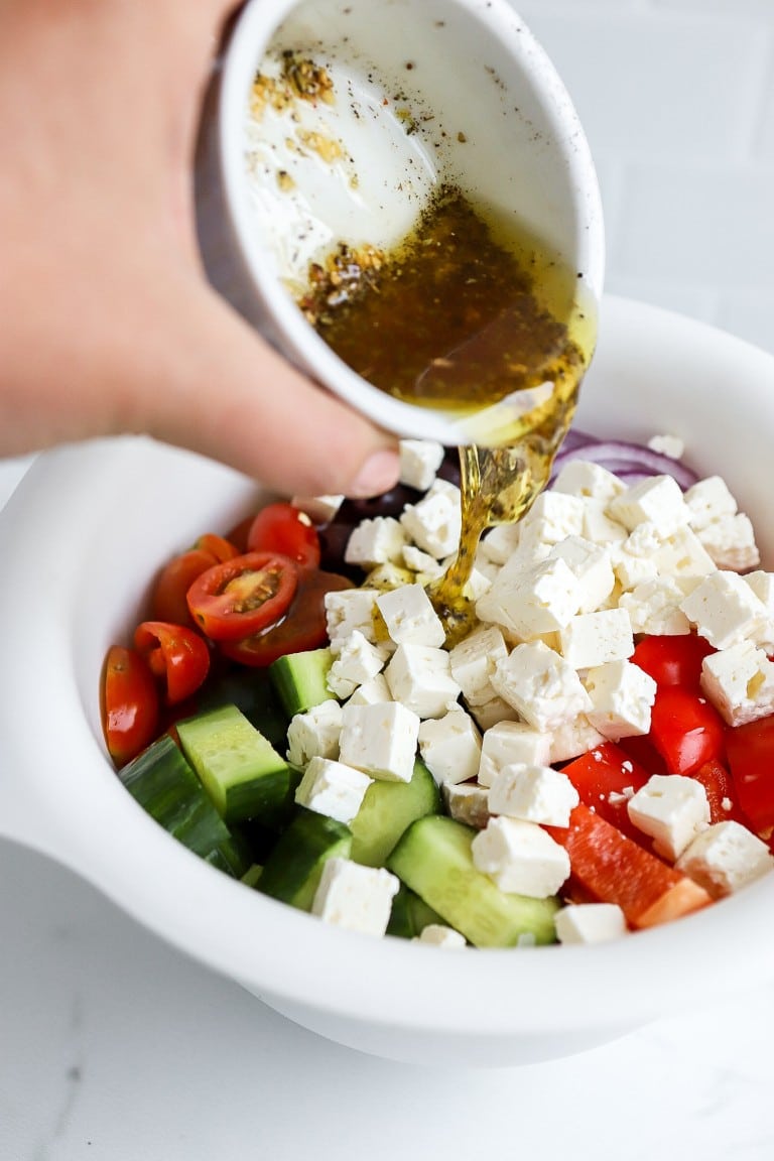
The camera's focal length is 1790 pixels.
Q1. Depth order question: does the point at (306, 444) come after the red bell pepper piece at (625, 872) going away from the camera? Yes or no?
A1. no

Q2. From where this photo was taken, how far away is the cherry tomato half at (293, 624)?
A2. roughly 15.1in

Q3. Going by depth from the camera, is the point at (684, 70) the nearer one relative to the cucumber chunk at (467, 887)? Yes or no?
A3. no

Q4. nearer the camera? the feta cheese cube at (539, 686) or the point at (640, 143)
A4. the feta cheese cube at (539, 686)

Q5. Give me the direct distance from the red bell pepper piece at (625, 872) to the cherry tomato half at (293, 624).
A5. roughly 3.9in

Q6. Tell me the distance from the camera to the point at (274, 576).
A6. roughly 15.3in

Q7. Roughly how far is the feta cheese cube at (539, 686) from the cucumber chunk at (467, 887) in the actual scene?
A7. roughly 1.7in

Q8. What's the distance between the point at (274, 576) and the point at (640, 143)?
A8. roughly 7.6in

